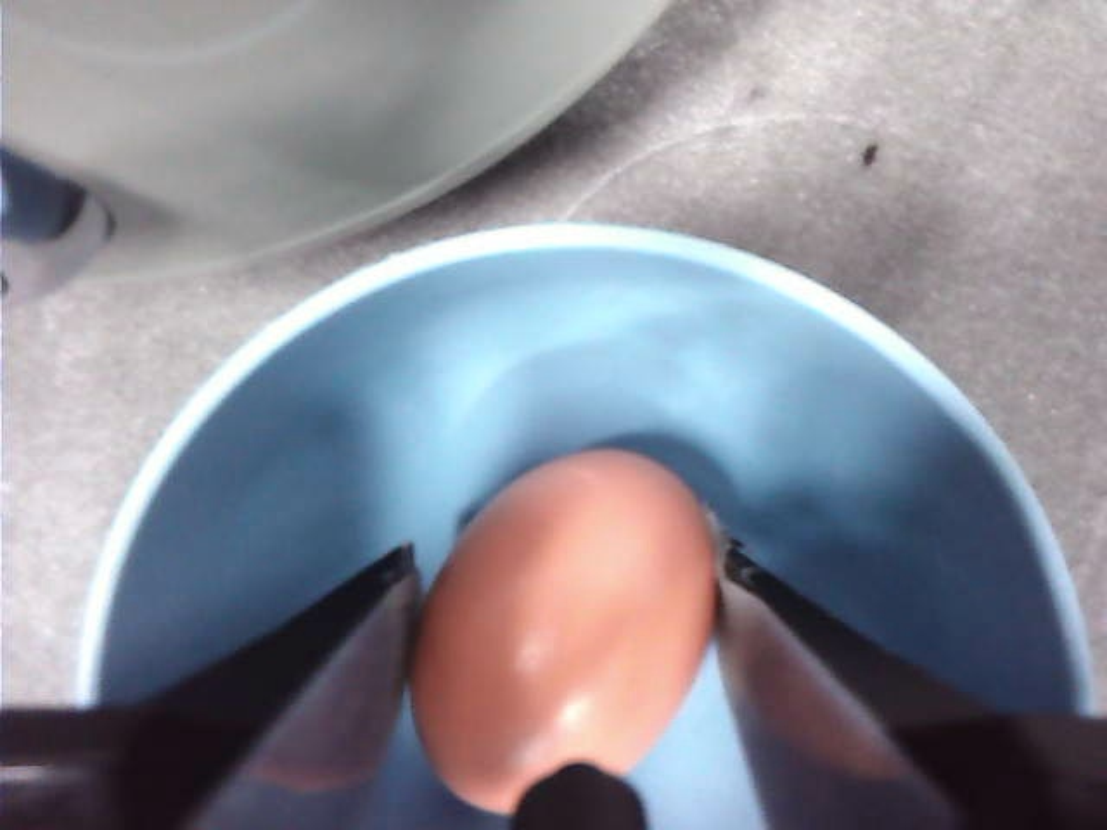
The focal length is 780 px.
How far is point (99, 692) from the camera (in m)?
0.099
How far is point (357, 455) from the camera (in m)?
0.127
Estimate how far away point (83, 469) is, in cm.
15.7
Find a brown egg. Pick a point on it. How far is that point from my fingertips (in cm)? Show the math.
Where the fingertips would meet: pixel (566, 563), depth: about 13.4 cm
Brown egg: pixel (566, 623), depth: about 10.7 cm
Ahead = object depth - fingertip depth = 10.7 - 13.4 = -2.7 cm
Right of the fingertips: about 0.0 cm
Down from the fingertips: about 0.3 cm
Straight-line distance = sqrt(ahead^2 + right^2 + down^2) = sqrt((-2.7)^2 + 0.0^2 + 0.3^2) = 2.7 cm
